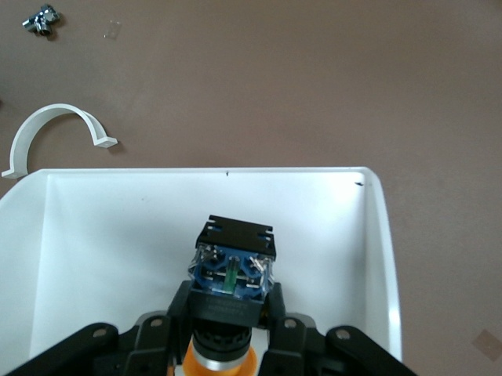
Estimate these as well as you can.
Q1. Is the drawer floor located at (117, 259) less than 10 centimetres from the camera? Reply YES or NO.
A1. NO

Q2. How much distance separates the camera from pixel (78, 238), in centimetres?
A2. Pixel (78, 238) appears at a camera distance of 24.7 centimetres.

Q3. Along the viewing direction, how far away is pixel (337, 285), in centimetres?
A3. Looking through the camera, pixel (337, 285) is about 20.7 centimetres away.

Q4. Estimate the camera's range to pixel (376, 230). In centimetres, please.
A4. From where the picture was taken, pixel (376, 230) is about 19.0 centimetres away.

